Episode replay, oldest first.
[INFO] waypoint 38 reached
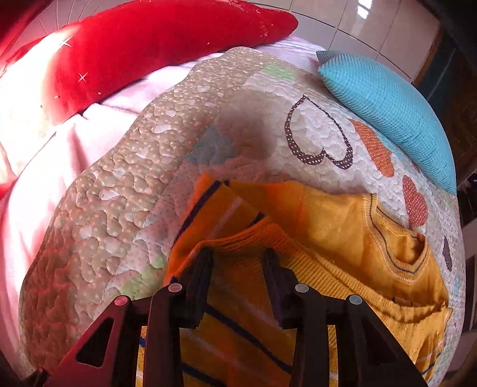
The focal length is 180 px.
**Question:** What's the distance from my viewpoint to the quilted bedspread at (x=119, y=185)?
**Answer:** about 0.140 metres

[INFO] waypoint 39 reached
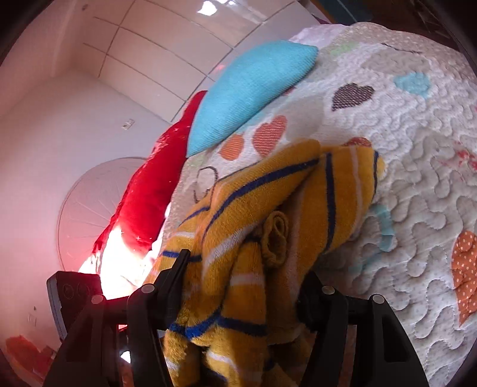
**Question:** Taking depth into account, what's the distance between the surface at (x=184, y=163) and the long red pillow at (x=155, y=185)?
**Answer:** about 0.159 metres

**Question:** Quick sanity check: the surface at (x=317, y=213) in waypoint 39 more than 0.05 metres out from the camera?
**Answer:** yes

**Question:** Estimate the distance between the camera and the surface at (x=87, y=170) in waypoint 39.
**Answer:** about 1.237 metres

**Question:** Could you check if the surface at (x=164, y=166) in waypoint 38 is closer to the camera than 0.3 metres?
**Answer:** yes

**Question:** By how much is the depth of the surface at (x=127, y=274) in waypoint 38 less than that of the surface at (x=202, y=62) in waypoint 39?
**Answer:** 1.321 metres

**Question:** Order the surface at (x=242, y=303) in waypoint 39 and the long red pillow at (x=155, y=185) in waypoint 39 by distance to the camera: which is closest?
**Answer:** the surface at (x=242, y=303) in waypoint 39

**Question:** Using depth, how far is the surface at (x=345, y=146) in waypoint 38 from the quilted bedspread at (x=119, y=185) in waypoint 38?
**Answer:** about 0.270 metres

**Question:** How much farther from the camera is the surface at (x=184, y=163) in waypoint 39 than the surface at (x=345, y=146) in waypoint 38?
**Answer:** 0.531 metres

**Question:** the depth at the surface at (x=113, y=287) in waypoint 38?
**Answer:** about 0.105 metres

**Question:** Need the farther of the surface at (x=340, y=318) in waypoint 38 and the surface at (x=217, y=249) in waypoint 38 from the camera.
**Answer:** the surface at (x=217, y=249) in waypoint 38

